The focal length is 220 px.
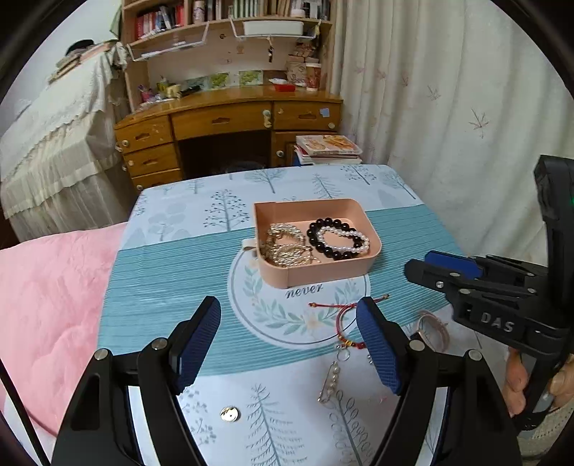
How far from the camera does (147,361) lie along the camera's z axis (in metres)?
0.061

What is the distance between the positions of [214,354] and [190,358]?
7.51 inches

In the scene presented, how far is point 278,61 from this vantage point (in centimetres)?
108.9

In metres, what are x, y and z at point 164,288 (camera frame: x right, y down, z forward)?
(-0.182, 0.069, 0.291)

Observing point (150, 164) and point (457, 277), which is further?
point (150, 164)

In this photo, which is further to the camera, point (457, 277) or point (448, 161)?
point (448, 161)

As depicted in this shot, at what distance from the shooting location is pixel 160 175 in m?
1.048

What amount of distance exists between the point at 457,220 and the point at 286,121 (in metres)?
0.861

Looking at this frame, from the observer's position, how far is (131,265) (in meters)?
0.316

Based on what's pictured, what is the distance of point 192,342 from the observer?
79 millimetres

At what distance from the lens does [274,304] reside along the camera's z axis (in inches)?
11.20

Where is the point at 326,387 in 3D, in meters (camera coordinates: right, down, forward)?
(0.047, 0.166, 0.212)

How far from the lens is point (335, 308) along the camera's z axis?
282 millimetres

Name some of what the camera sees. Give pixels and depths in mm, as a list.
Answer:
- rose-gold watch [432, 329]: 251 mm
- worktop [161, 279]: 301 mm
- pearl-set pin [332, 381]: 216 mm

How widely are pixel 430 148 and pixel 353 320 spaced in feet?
1.793

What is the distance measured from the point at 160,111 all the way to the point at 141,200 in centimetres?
72.3

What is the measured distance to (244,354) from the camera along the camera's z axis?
0.780 ft

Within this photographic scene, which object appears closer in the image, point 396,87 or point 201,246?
point 201,246
